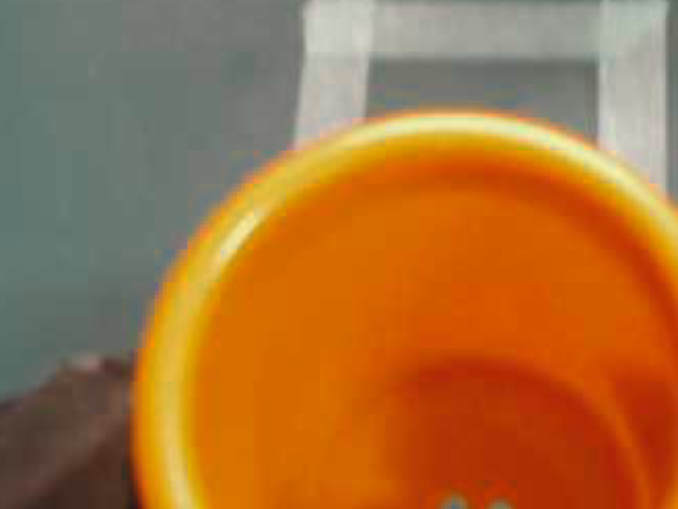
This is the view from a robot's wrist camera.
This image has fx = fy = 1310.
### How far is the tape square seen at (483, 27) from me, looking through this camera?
0.22 metres

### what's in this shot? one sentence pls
A close, blurry view into a shiny orange cup, with a whitish tape outline on a grey surface behind it and something dark brown at the lower left.

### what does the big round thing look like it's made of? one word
Plastic

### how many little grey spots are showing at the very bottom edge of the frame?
There are two small grey spots at the bottom edge.

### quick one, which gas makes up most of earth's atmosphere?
Nitrogen, about 78%

